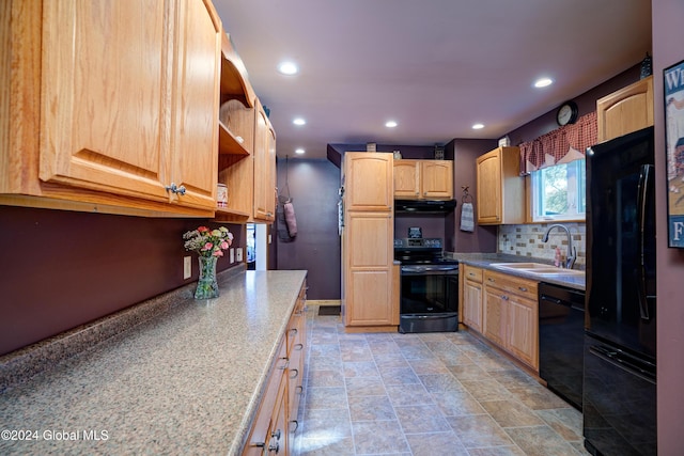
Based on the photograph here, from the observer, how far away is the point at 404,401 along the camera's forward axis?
2258mm

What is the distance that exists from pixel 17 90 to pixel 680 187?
79.4 inches

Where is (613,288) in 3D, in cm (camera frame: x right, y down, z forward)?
(141, 32, 159)

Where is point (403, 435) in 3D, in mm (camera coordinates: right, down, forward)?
(379, 1278, 1887)

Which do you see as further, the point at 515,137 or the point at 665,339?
the point at 515,137

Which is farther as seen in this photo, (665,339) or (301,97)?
(301,97)

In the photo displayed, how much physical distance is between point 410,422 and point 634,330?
1.35 m

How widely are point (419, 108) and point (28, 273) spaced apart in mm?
3124

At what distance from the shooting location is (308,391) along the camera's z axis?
93.2 inches

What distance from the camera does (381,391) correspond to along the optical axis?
239 cm

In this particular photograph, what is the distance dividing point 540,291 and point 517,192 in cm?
146

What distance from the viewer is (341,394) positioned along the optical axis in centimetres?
234

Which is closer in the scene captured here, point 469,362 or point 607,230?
point 607,230

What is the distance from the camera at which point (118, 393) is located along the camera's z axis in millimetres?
706

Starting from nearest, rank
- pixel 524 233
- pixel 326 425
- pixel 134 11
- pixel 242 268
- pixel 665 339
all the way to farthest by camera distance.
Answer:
pixel 134 11 → pixel 665 339 → pixel 326 425 → pixel 242 268 → pixel 524 233

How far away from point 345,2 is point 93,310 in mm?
1864

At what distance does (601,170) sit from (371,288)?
102 inches

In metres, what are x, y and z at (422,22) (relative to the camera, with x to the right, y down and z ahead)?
(0.49, -1.24, 1.84)

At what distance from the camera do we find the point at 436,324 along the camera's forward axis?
12.3ft

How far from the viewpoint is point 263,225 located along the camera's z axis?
4672 mm

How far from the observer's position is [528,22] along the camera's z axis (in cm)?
184

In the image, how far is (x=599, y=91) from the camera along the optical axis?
8.59 ft

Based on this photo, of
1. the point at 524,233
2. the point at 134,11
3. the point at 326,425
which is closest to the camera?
the point at 134,11
